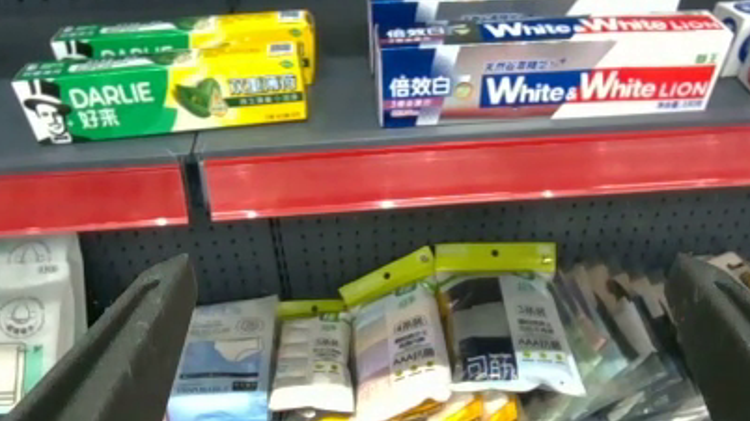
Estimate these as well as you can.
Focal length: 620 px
(1) I'm about to grab the box seen at (592,66). How wide is it?
Solution: around 2.5 inches
(2) How long is it, the box seen at (592,66)?
Solution: around 8.8 inches
(3) What's the depth of the box seen at (592,66) in this frame?
Solution: around 15.7 inches
